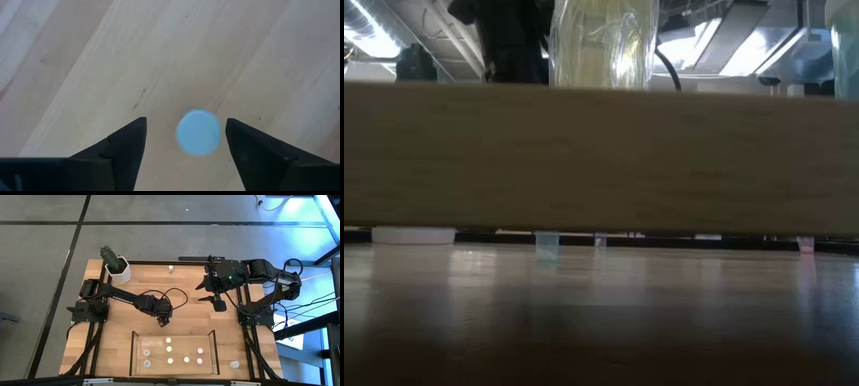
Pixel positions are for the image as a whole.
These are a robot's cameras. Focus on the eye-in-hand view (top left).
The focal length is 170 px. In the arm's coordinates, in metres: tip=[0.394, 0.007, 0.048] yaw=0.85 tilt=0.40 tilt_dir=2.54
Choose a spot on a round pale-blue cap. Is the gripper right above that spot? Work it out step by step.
Round pale-blue cap: at (199, 133)
Spot straight below the gripper: (187, 126)
Gap right in the picture ≈ 0.007 m
Gap up in the picture ≈ -0.003 m
Picture right, in the arm's axes = (cos(yaw), sin(yaw)) = (cos(0.85), sin(0.85)) = (0.660, 0.751)
Picture up, in the arm's axes = (-sin(yaw), cos(yaw)) = (-0.751, 0.660)
Move = gap right * picture right + gap up * picture up = 0.007 * (0.660, 0.751) + (-0.003) * (-0.751, 0.660) = (0.007, 0.003) m
Goal = tip + move = (0.394, 0.007) + (0.007, 0.003) = (0.401, 0.010) m
Length of the move = sqrt(0.007^2 + 0.003^2) = 0.008 m
Lined up (within 0.02 m)? 0.008 < 0.02, so yes
